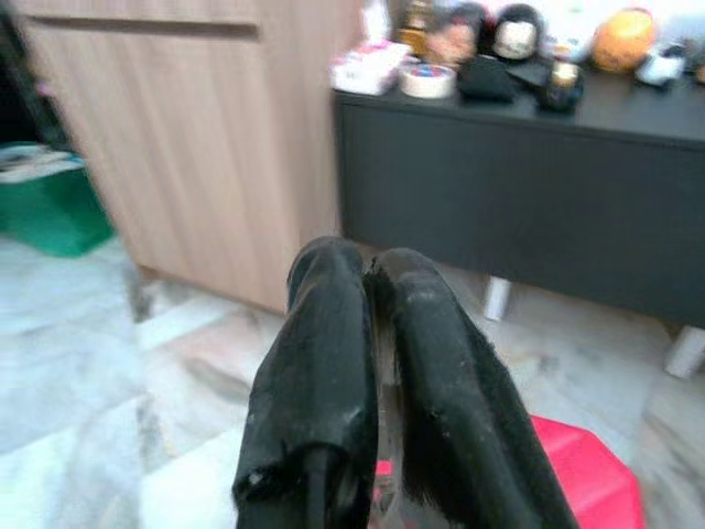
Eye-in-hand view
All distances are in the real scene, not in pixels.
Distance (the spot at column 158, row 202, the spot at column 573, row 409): 1040 mm
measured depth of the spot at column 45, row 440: 952 mm
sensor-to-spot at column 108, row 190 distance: 1109 mm
